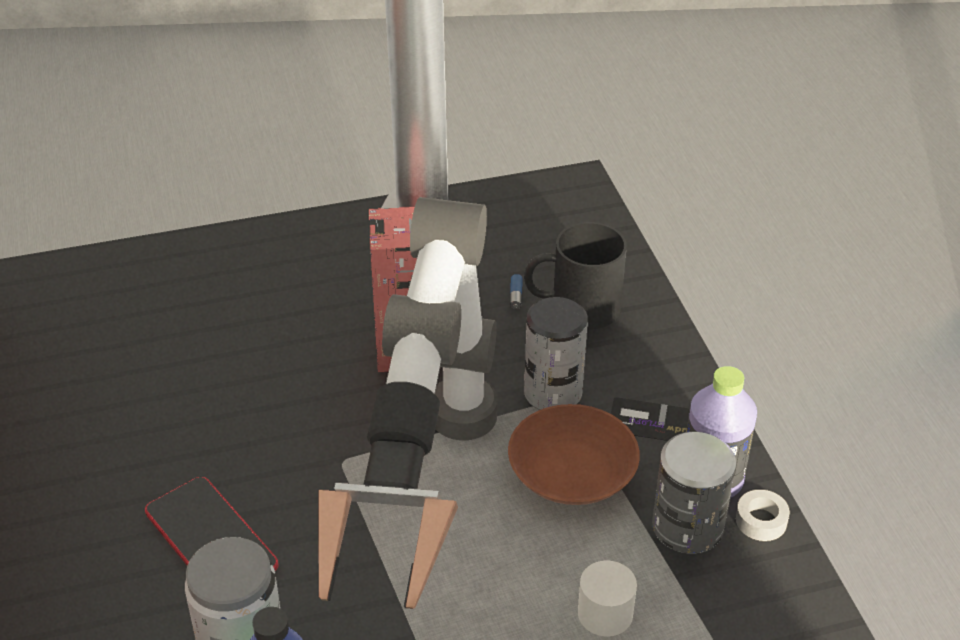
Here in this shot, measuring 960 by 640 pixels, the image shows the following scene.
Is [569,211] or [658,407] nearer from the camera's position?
[658,407]

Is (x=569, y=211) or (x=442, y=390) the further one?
(x=569, y=211)

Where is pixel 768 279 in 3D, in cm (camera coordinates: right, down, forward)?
(60.7, -8.5, 304.0)

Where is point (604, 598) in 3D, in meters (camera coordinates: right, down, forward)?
(0.119, 0.265, 1.375)

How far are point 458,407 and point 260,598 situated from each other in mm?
355

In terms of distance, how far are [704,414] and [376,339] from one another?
15.38 inches

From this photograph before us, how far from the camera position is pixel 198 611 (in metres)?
1.301

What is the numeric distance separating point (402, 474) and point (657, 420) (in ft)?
1.546

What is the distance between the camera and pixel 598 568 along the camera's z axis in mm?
1401

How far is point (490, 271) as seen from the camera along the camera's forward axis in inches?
70.96

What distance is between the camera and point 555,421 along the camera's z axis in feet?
5.205

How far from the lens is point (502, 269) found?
1805 mm

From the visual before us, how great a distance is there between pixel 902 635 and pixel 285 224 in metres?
1.255

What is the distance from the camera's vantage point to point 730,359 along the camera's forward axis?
2.861m

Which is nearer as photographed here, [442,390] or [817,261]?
[442,390]

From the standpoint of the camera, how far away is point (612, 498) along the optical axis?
1530mm

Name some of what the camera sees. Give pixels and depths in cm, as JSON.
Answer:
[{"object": "battery", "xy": [516, 292], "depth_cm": 175.2}, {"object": "jar", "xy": [229, 588], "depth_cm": 129.6}]

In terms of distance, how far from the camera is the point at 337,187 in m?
3.267
